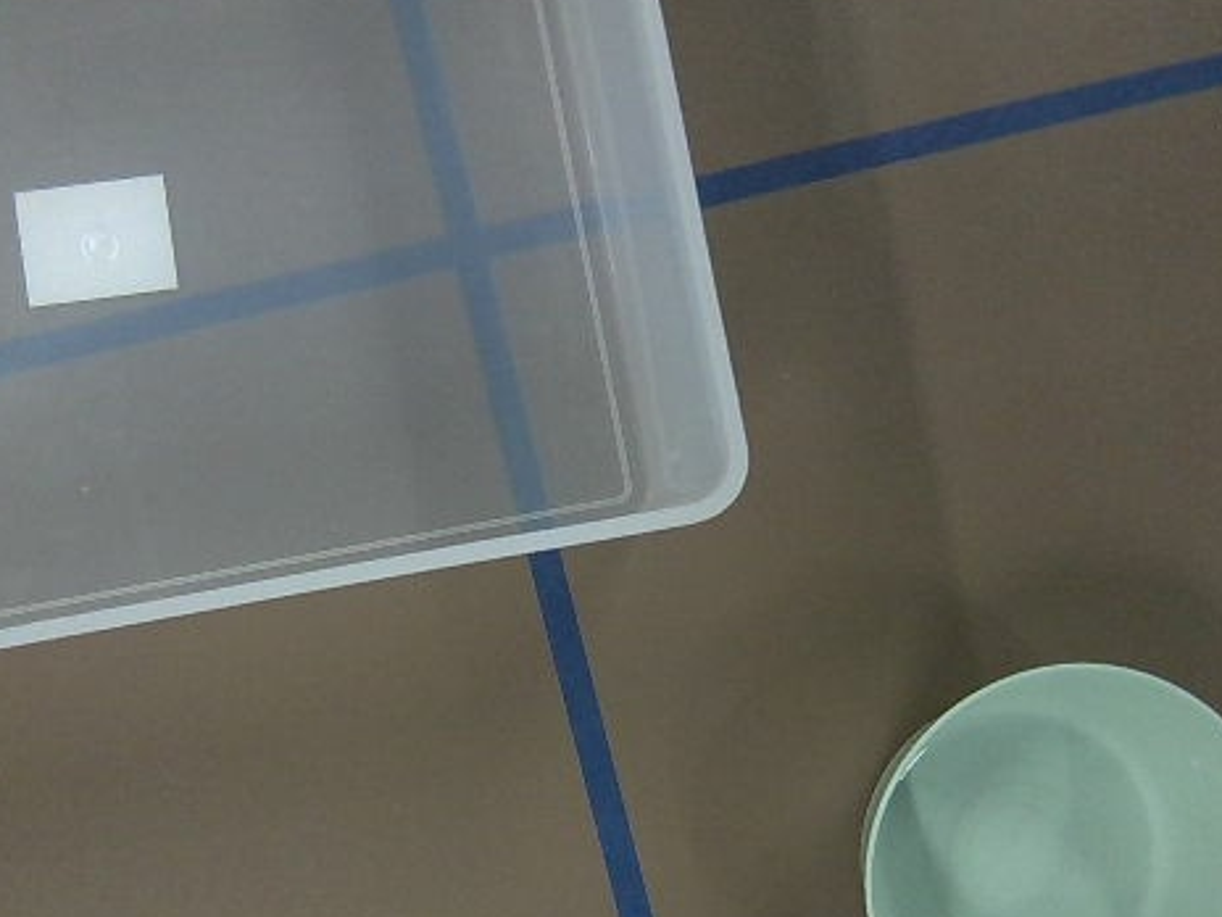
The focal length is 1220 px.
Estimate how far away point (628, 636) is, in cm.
37.5
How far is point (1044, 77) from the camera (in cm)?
38.1
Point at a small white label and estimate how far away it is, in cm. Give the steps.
Location: (101, 241)
Opposite edges: (22, 251), (171, 232)
Span in the image = sqrt((171 - 22)^2 + (251 - 232)^2) = 150 px
Real span: about 4.5 cm
Distance = focal length * real span / span in the image = 1220 * 4.5 / 150 = 36.6 cm
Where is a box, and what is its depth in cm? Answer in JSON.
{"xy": [696, 433], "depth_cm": 30.1}
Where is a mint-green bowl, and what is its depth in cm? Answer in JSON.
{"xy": [1081, 881], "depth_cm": 38.0}
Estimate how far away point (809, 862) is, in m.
0.377
